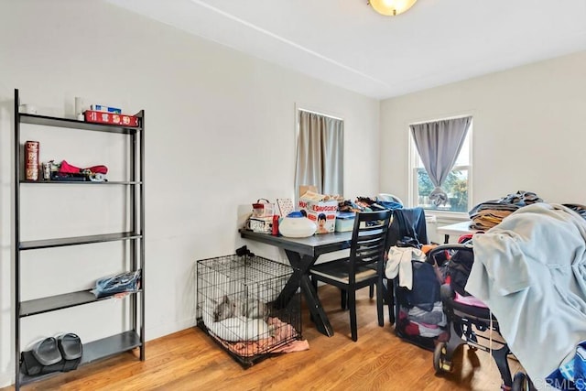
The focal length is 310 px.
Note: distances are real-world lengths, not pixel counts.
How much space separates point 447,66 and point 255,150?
217 centimetres

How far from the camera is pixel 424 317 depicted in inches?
90.7

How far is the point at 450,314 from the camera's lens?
1796 mm

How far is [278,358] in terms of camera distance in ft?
6.98

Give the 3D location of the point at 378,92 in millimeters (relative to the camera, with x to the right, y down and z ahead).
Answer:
(1132, -1356, 4121)

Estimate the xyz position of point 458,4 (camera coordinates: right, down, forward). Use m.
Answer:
(1.13, -1.31, 2.13)

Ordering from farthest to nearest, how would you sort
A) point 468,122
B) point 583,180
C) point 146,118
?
point 468,122, point 583,180, point 146,118

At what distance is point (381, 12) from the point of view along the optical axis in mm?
2125

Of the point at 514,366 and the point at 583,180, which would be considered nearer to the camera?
the point at 514,366

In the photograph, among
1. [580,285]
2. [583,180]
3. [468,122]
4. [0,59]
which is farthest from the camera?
[468,122]

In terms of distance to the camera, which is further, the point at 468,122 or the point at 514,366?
the point at 468,122

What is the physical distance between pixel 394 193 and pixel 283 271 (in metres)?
2.10

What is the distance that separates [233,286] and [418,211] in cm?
188

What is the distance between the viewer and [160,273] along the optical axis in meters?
2.40

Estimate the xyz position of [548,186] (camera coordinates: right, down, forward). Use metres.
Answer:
(2.48, -0.09, 3.02)

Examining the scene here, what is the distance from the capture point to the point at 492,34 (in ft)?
8.38

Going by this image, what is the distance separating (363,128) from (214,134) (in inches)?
89.0

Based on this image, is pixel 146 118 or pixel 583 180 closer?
pixel 146 118

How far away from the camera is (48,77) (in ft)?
6.35

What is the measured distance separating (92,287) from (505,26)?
3.59 metres

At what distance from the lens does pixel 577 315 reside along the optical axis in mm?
1249

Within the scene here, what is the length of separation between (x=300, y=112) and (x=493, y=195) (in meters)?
2.30

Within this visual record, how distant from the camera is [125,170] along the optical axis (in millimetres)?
2248
